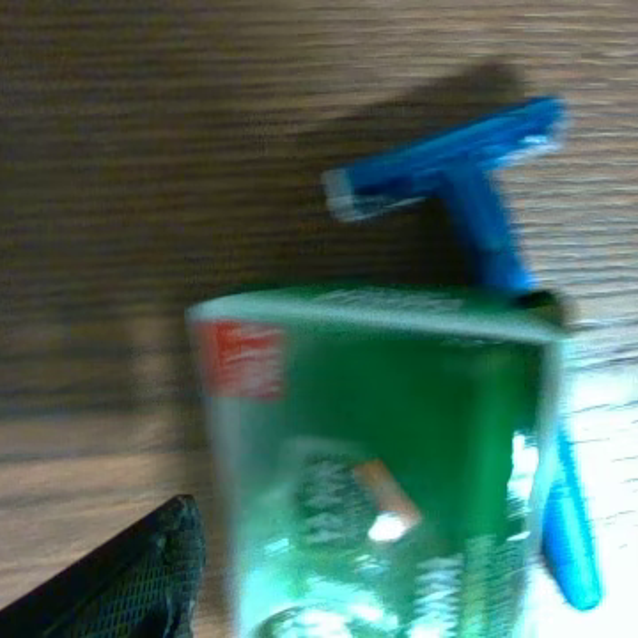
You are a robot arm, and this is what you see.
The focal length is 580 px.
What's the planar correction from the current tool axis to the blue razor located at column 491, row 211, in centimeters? 1.5 centimeters right; 4.5 centimeters up
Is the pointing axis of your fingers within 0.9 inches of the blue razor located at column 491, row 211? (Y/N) N
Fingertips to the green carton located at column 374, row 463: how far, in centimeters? approx. 1.8 centimeters
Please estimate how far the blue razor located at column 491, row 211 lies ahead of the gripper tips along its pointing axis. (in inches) approx. 1.2 inches
